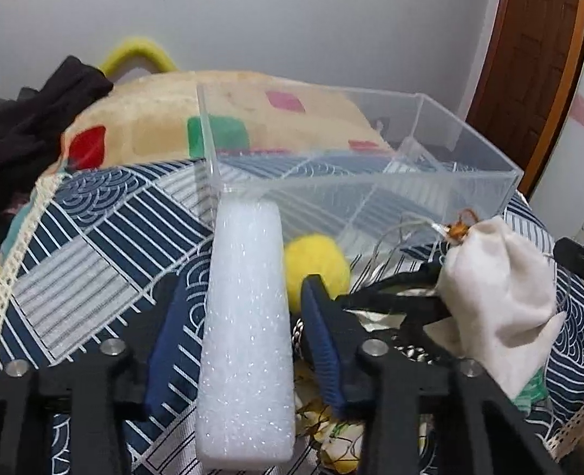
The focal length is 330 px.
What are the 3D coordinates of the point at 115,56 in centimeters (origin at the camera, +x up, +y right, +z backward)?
(78.7, -76.0, -115.1)

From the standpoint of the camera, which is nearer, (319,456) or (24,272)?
(319,456)

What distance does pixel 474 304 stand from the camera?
0.12m

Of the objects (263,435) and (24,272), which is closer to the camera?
(263,435)

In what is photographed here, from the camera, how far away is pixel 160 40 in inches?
47.33

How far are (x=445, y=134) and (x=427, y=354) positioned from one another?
271mm

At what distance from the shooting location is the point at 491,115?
183.7cm

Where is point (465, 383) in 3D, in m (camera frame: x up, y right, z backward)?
(-0.037, 0.044, -0.069)

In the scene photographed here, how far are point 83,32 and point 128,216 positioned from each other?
1.40 meters

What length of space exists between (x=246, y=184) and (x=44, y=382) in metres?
0.13

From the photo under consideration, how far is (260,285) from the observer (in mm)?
120

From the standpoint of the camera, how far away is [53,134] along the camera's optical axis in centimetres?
52.8

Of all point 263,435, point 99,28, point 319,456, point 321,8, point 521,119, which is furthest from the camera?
point 521,119

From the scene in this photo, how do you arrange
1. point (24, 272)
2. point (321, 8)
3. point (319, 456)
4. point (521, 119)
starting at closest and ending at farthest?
point (319, 456) → point (24, 272) → point (321, 8) → point (521, 119)

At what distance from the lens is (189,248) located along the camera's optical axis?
225 millimetres

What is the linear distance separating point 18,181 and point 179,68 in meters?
1.09

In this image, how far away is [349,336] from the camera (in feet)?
0.29

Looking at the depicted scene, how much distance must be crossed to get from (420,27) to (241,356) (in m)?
2.08

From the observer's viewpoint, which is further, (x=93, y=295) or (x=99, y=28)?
(x=99, y=28)

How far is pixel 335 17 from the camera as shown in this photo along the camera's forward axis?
1396 mm

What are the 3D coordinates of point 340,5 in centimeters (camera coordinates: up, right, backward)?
(113.8, 28.6, -135.8)

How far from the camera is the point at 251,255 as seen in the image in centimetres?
12.9

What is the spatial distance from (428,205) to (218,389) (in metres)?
0.19
